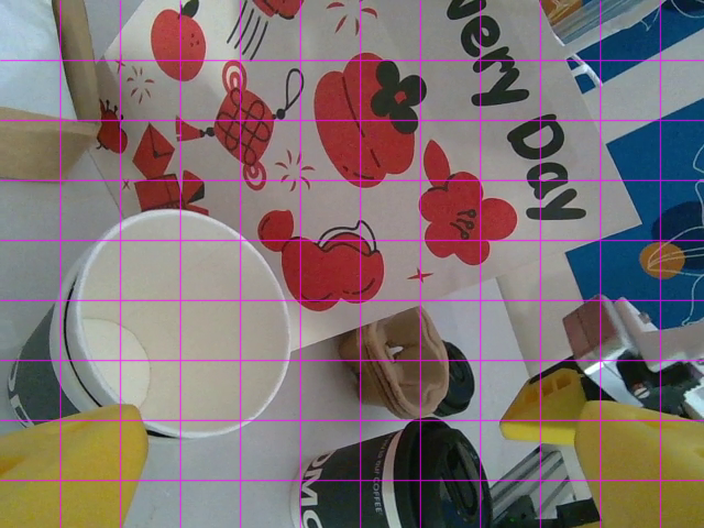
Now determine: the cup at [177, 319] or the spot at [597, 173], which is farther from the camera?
the cup at [177, 319]

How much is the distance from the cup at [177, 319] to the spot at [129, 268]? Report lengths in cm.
approximately 4.2cm

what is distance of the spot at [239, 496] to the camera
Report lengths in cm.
approximately 28.0cm

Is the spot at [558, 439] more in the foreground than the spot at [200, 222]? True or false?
false

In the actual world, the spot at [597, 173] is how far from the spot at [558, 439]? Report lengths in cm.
approximately 19.9cm

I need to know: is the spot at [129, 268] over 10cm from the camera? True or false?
true

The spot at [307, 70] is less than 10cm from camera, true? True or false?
false

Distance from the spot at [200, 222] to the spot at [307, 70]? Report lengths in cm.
approximately 8.6cm

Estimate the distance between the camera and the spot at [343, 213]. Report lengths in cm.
approximately 20.8cm

